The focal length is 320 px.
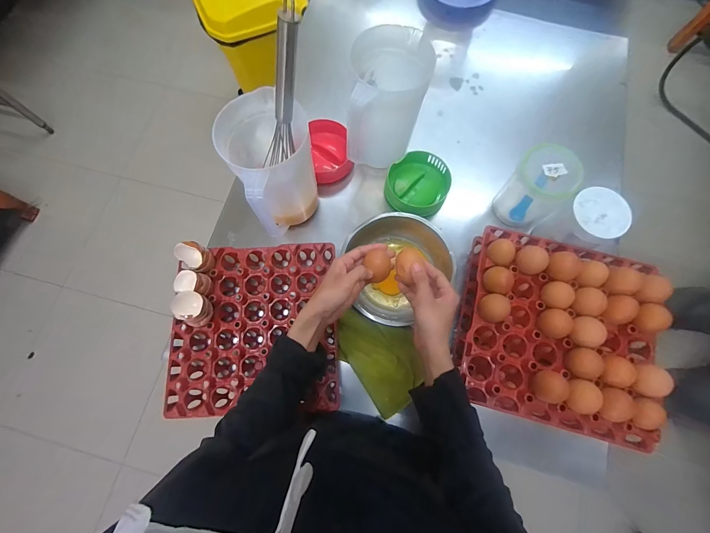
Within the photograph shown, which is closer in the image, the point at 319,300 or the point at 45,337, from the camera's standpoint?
the point at 319,300

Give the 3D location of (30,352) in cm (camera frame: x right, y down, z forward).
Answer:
(-135.7, 35.9, 132.3)

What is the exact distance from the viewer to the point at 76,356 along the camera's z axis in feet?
4.80

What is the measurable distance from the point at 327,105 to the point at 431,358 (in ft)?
2.20

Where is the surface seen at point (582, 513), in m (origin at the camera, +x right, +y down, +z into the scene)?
(0.903, 0.981, 1.255)

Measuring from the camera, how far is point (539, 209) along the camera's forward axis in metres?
0.60

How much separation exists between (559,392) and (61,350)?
187.9 cm

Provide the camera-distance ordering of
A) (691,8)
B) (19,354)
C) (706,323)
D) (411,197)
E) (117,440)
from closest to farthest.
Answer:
(411,197) → (706,323) → (19,354) → (117,440) → (691,8)

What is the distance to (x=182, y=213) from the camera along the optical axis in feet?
6.24

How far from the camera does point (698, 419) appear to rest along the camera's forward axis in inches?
42.04

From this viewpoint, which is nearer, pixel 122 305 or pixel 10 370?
pixel 10 370

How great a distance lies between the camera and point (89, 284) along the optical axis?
1.52 meters

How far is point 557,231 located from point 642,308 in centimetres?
17.2

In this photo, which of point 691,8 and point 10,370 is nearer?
point 10,370

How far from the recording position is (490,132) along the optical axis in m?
0.70

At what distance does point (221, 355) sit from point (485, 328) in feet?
1.47

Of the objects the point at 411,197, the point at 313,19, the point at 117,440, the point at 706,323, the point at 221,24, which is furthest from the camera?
the point at 117,440

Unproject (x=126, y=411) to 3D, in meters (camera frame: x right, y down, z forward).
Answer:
(-1.145, 0.726, 1.585)

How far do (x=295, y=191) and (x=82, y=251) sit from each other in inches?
61.02

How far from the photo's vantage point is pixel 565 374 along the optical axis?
46.7 centimetres

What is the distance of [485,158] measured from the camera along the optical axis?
2.281 feet

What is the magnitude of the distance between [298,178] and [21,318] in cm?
158.8

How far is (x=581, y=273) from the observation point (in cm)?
49.4
